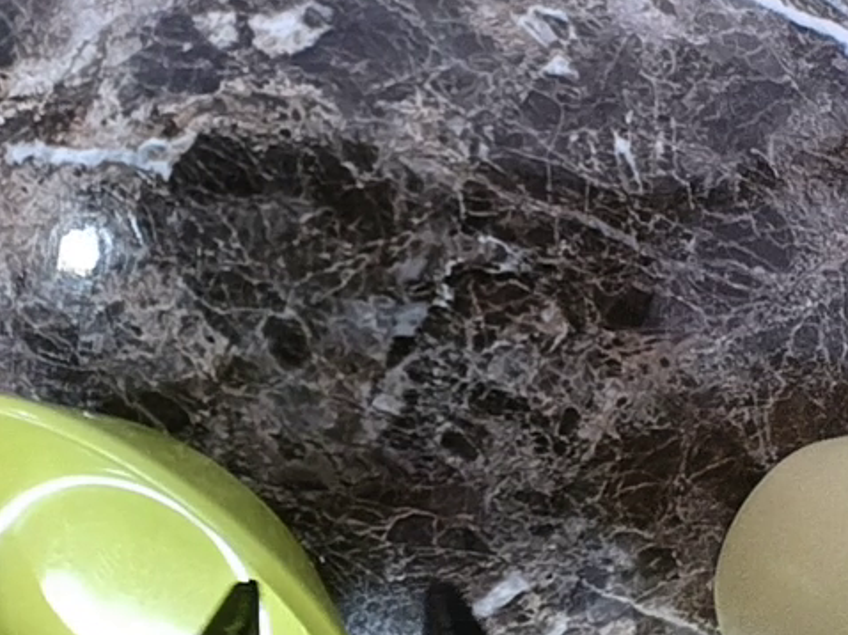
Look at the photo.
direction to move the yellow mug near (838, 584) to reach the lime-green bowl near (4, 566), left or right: left
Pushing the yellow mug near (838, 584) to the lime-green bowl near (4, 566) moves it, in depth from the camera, farther
